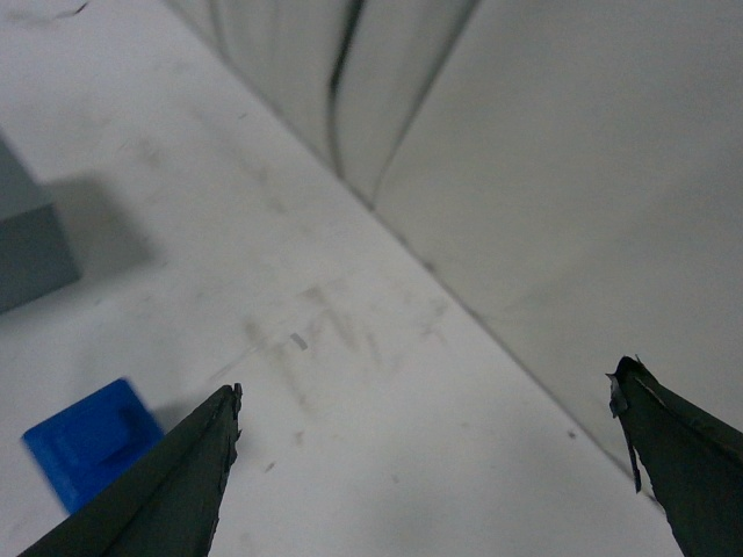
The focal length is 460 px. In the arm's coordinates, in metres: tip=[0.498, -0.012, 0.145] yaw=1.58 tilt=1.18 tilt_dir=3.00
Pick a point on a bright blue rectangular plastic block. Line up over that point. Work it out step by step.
Bright blue rectangular plastic block: at (86, 446)
Where the gripper would land: (251, 529)
Error right in the image ≈ -0.082 m
Error up in the image ≈ 0.014 m
Image right, in the arm's axes = (cos(yaw), sin(yaw)) = (cos(1.58), sin(1.58)) = (-0.009, 1.000)
Image up, in the arm's axes = (-sin(yaw), cos(yaw)) = (-1.000, -0.009)
Move = error right * image right + error up * image up = -0.082 * (-0.009, 1.000) + 0.014 * (-1.000, -0.009) = (-0.013, -0.082) m
Goal = tip + move = (0.498, -0.012) + (-0.013, -0.082) = (0.485, -0.094) m
Length of the move = sqrt((-0.013)^2 + (-0.082)^2) = 0.083 m
Lined up before the move (within 0.02 m)? 0.083 >= 0.02, so no
